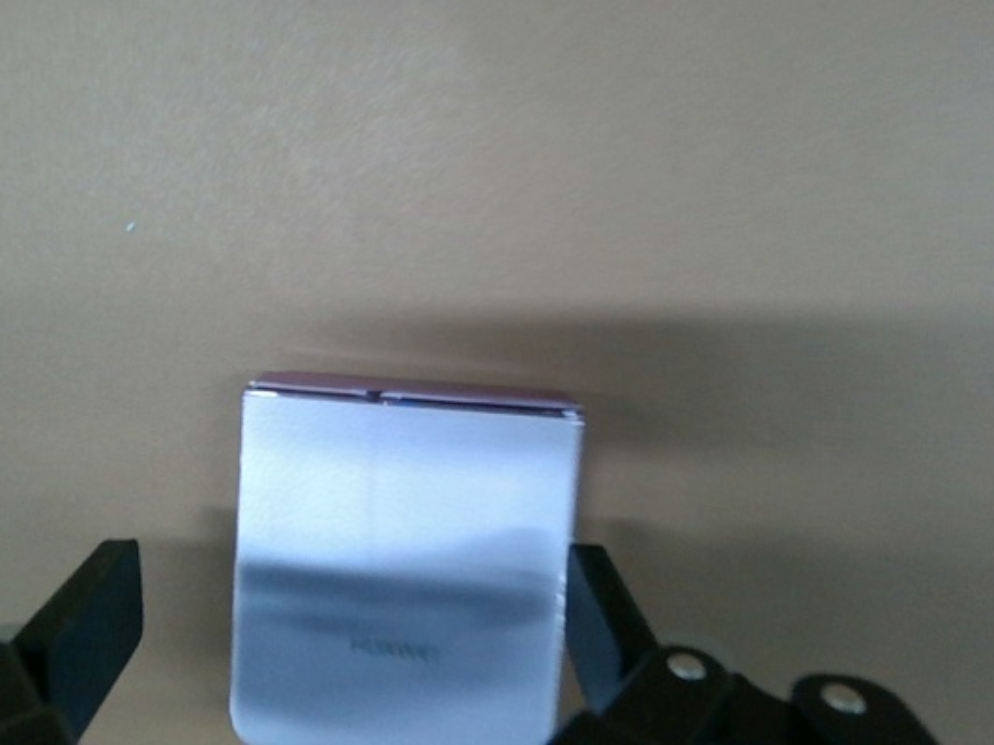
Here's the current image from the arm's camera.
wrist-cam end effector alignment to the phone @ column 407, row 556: 1 centimetre to the right and 0 centimetres up
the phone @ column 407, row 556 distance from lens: 16 centimetres
